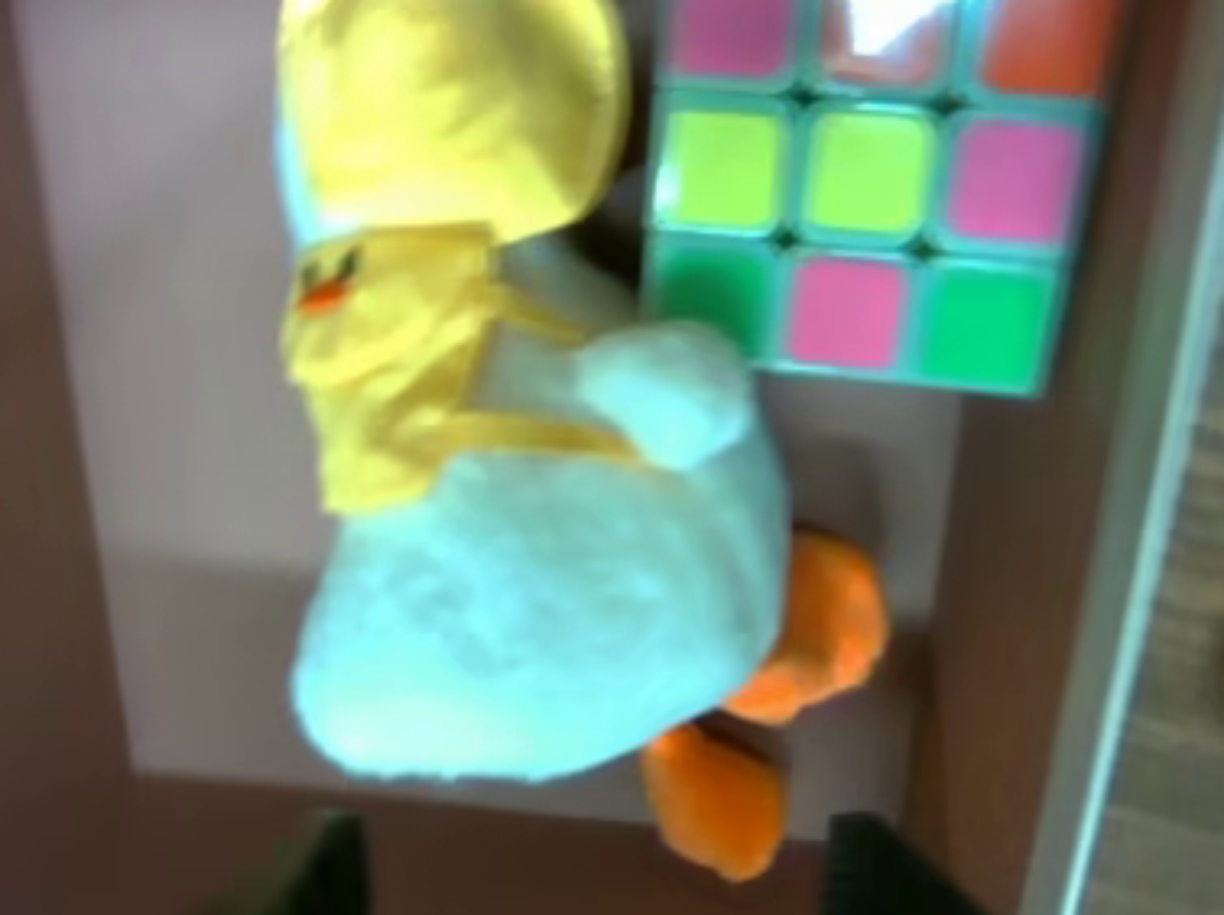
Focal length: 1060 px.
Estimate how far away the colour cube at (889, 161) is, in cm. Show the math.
Actual span ≈ 5.7 cm
Edges: (656, 142), (1089, 178)
Apparent span = sqrt((1089 - 656)^2 + (178 - 142)^2) = 434 px
Distance = focal length * actual span / apparent span = 1060 * 5.7 / 434 = 13.9 cm
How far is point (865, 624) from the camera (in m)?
0.20
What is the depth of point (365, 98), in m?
0.15
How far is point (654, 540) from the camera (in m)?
0.15
